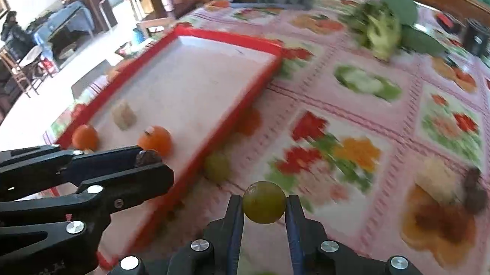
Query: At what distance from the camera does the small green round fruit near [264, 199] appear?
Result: Its depth is about 11.3 centimetres.
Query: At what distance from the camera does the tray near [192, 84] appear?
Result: Its depth is about 27.8 centimetres.
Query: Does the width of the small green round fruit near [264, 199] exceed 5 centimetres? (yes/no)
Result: No
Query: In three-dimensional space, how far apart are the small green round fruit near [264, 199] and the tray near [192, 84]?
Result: 21.3 centimetres
